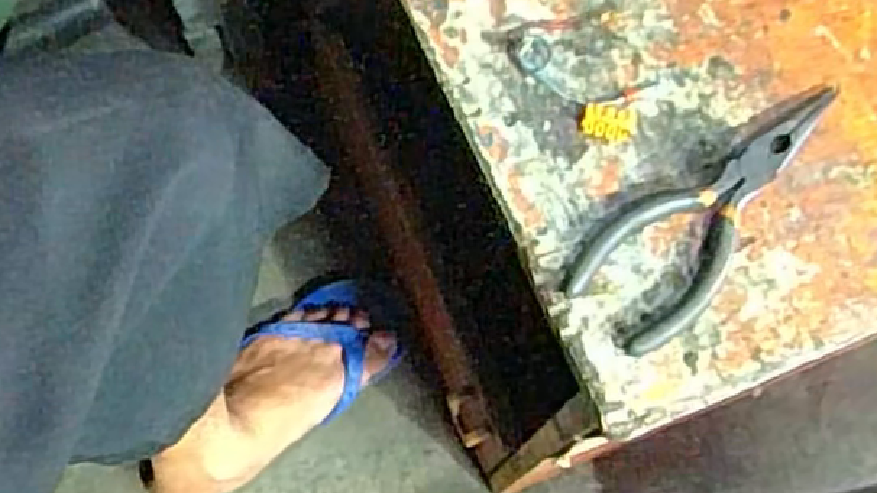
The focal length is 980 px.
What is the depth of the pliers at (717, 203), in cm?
41.9
